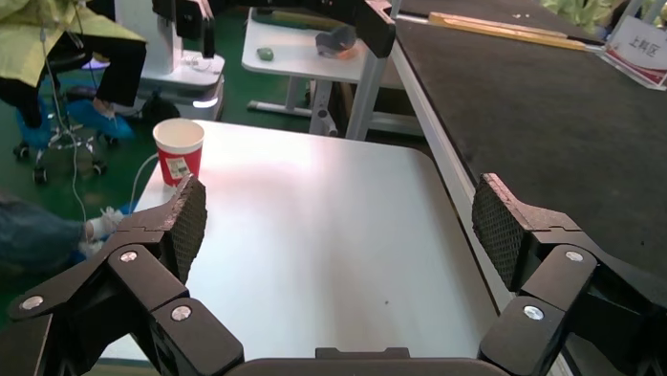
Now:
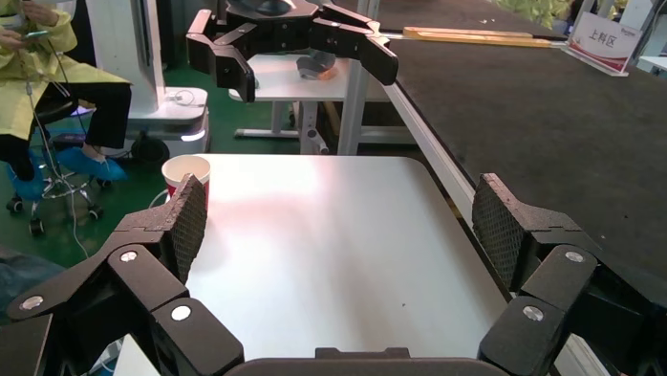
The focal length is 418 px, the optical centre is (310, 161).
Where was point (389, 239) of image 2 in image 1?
[383, 232]
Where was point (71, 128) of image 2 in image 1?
[87, 81]
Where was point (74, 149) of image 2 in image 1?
[84, 102]
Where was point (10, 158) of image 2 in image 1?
[20, 103]
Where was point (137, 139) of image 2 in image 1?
[148, 99]
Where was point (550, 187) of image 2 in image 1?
[562, 199]
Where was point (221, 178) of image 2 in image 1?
[215, 147]
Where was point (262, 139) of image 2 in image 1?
[275, 114]
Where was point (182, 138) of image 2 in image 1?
[193, 103]
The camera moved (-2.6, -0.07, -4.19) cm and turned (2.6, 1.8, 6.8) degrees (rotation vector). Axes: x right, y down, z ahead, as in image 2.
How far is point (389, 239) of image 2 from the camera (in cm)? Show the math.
Same point in image 1: (383, 232)
Lens distortion: small
With the camera's turn undone = (383, 232) rotated by (-2.6, -1.8, -6.8) degrees = (379, 243)
Shift in x = 379 - 389 = -10 px
Pixels from centre = 379 - 310 = 69 px
Depth = (focal length * move right - pixels from centre * move ahead) / shift = (418 * (-2.6) - 69 * (-4.19)) / (-10) = (-1086.8 - (-289.11)) / (-10) = -797.69 / (-10) = 79.8 cm
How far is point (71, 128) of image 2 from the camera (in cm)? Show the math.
Same point in image 1: (87, 81)
Lens distortion: small
With the camera's turn undone = (87, 81) rotated by (-2.6, -1.8, -6.8) degrees = (64, 127)
Shift in x = 64 - 71 = -7 px, too small to triangulate
Depth ≈ 201.7 cm
